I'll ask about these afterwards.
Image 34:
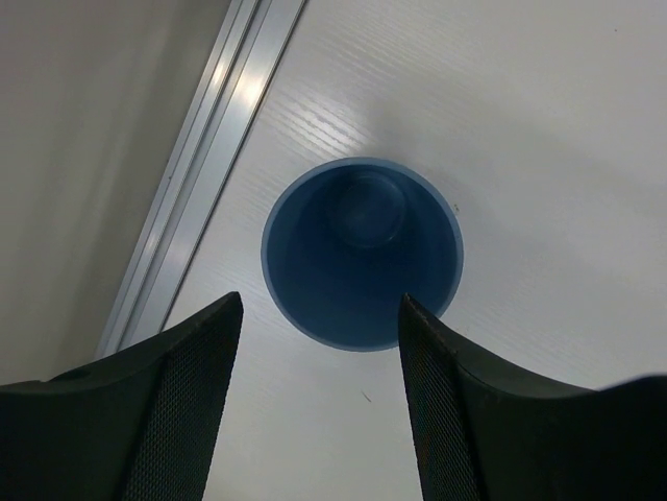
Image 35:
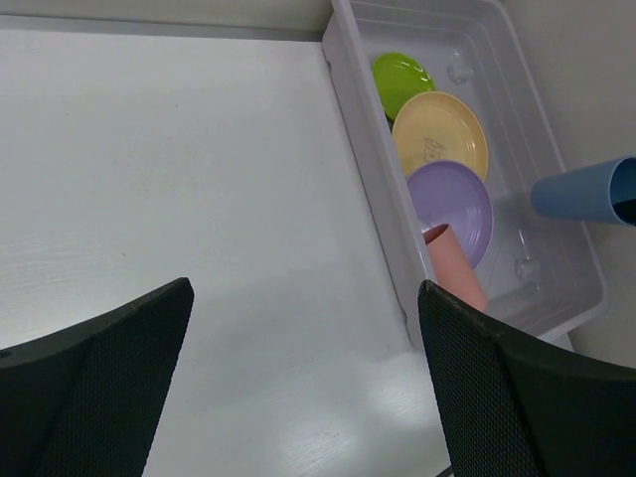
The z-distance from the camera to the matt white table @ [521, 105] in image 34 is 27 cm.
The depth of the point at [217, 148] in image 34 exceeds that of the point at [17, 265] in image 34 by 6 cm.
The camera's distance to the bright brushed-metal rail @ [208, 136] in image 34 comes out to 31 cm.
